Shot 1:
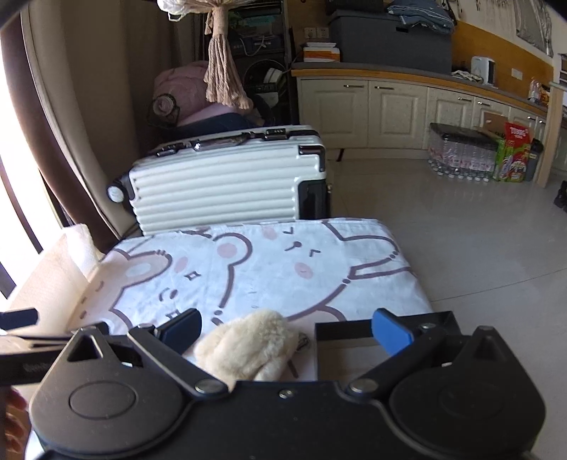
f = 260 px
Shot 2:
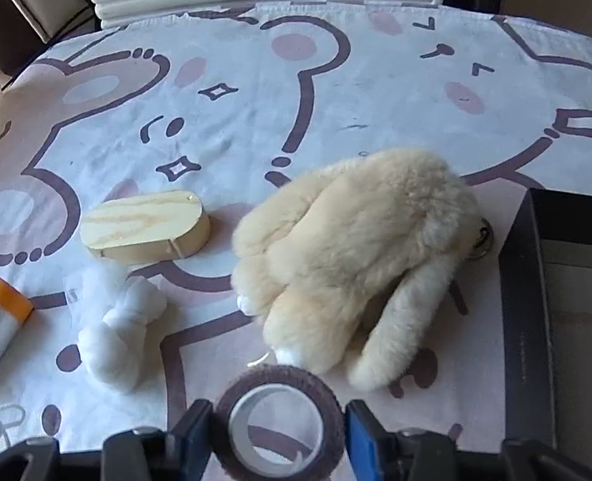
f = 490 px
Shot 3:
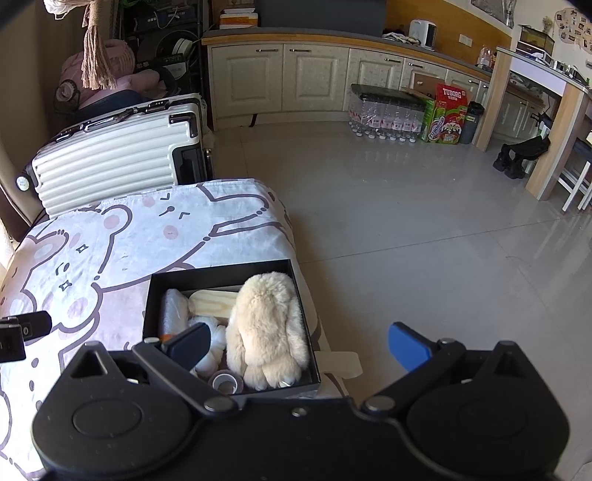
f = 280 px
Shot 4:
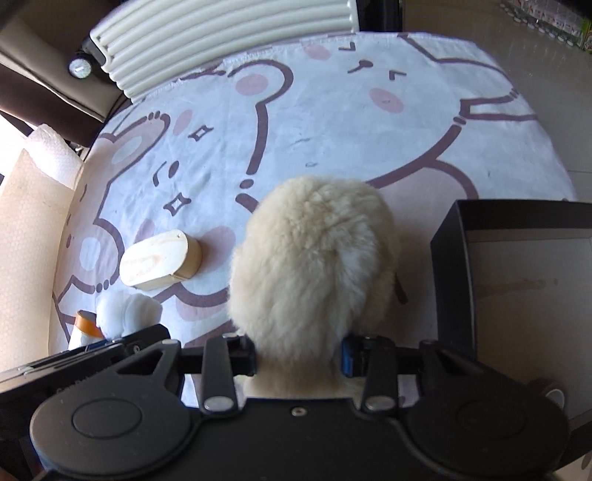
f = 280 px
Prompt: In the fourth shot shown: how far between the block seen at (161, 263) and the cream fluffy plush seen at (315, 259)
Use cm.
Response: 17.8

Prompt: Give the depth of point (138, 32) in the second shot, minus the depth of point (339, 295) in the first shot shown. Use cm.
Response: 8.0

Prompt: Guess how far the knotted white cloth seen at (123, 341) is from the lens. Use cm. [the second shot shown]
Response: 26.5

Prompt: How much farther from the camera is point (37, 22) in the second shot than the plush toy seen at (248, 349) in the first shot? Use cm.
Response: 23.7

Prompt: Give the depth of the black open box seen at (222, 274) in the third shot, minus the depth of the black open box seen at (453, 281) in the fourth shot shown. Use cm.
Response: 22.5

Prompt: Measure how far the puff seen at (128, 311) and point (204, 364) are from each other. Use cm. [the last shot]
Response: 13.3

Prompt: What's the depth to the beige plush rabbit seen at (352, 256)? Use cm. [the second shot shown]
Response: 24.6

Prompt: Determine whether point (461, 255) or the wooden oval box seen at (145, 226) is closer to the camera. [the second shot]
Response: point (461, 255)

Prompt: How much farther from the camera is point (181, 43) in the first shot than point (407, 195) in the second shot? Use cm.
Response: 81.8

